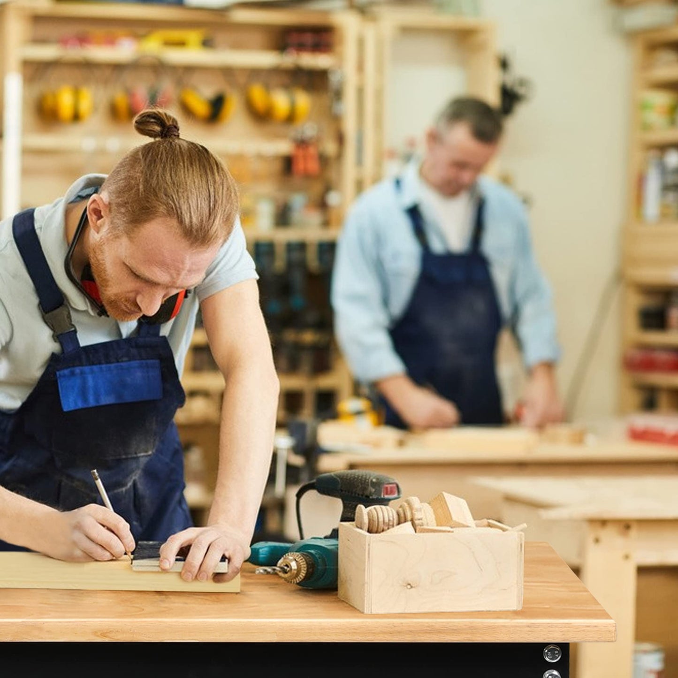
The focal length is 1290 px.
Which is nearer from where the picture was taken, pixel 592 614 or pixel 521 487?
pixel 592 614

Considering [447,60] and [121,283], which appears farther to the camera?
[447,60]

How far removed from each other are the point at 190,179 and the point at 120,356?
0.47 metres

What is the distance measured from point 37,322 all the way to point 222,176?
0.45 metres

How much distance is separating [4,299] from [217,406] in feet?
12.8

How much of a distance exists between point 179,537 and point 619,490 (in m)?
1.76

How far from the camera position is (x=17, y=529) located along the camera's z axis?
2.05 metres

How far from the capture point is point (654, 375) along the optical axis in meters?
6.59

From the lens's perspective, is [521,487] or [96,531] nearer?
[96,531]

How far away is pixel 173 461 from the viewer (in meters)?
2.62

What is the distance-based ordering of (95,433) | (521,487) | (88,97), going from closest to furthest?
(95,433) → (521,487) → (88,97)

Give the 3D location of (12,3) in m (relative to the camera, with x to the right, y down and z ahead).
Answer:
(-1.51, -1.56, 5.95)

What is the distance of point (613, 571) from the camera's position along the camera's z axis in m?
3.06

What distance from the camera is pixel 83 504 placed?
246 centimetres

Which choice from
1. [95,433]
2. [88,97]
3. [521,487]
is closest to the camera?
[95,433]

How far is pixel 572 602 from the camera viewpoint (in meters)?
1.99

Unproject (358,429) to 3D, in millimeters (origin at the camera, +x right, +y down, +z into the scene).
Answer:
(70, 321, 4562)

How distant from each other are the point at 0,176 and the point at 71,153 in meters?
0.42

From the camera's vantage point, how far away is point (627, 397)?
6.91 m

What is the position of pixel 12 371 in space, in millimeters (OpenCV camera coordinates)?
(-591, 59, 2328)

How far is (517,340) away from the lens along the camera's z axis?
532 cm

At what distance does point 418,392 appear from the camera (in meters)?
4.84

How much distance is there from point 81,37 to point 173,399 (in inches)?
163
